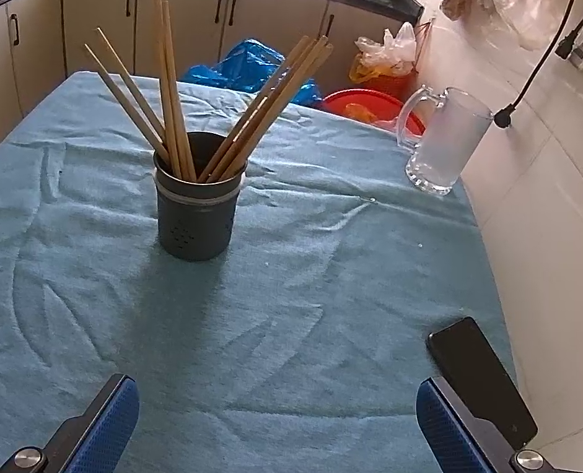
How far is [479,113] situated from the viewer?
493mm

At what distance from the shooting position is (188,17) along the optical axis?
129.0 centimetres

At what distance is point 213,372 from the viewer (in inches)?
11.75

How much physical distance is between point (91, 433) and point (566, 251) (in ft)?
2.046

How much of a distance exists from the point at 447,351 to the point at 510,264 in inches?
13.94

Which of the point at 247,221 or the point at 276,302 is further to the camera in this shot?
the point at 247,221

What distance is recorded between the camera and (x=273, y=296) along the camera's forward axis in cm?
36.5

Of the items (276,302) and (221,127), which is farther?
(221,127)

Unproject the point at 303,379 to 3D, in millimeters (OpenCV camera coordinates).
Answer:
(11, 124, 314)

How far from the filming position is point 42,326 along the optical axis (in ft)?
0.913

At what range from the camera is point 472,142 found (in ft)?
1.604

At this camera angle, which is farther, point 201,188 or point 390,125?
point 390,125

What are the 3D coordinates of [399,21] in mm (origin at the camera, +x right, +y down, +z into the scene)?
(419, -840, 1266)

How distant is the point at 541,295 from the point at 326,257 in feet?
1.266

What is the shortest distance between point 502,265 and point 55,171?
2.423 ft

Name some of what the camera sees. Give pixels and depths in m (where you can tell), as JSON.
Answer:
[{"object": "black phone", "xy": [480, 379], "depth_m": 0.346}, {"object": "glass mug", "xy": [446, 143]}]

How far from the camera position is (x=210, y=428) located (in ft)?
0.872

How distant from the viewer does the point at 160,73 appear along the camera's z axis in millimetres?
289
